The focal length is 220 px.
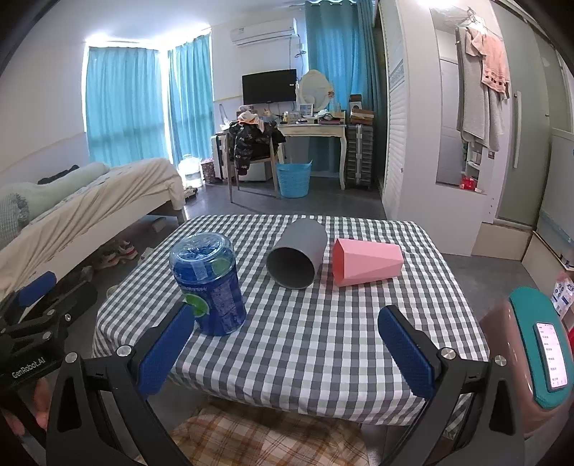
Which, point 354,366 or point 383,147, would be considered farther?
point 383,147

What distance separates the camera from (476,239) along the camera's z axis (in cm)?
105.2

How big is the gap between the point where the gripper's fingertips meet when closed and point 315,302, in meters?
0.167

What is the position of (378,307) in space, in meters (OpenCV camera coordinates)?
(0.121, 0.089, 0.266)

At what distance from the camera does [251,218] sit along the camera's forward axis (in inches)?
20.31

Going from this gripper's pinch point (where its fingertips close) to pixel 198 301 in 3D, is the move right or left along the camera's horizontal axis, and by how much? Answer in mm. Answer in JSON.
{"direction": "left", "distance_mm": 92}

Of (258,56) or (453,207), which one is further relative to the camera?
(258,56)

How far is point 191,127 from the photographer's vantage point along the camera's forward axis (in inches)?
118.69

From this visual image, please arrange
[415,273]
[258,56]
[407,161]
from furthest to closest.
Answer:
[258,56]
[407,161]
[415,273]

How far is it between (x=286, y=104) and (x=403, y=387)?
2.918 meters

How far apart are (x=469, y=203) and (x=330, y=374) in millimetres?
1336

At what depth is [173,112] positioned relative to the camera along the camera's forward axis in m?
2.910

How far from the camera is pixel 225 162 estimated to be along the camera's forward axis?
2605mm

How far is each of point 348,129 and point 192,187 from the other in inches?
75.40

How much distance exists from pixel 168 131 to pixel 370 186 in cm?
328.9

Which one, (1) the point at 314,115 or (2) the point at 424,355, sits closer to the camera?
(2) the point at 424,355

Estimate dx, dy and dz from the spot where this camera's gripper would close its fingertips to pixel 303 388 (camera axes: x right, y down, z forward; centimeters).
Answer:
(1.5, 10.7, 5.1)

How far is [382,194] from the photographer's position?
6.497 ft

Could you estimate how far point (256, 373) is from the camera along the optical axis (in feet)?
0.646

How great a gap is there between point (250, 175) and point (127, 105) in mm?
2251

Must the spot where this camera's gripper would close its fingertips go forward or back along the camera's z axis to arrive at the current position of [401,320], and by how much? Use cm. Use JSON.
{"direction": "back", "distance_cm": 4.4}

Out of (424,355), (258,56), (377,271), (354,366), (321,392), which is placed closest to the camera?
(424,355)

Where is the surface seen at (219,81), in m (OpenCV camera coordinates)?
(-0.965, -2.293, 2.465)

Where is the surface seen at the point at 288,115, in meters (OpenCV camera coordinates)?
(0.016, -1.455, 2.275)

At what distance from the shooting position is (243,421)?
28.4cm

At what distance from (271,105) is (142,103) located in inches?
80.87

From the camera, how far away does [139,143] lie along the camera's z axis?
2552 mm
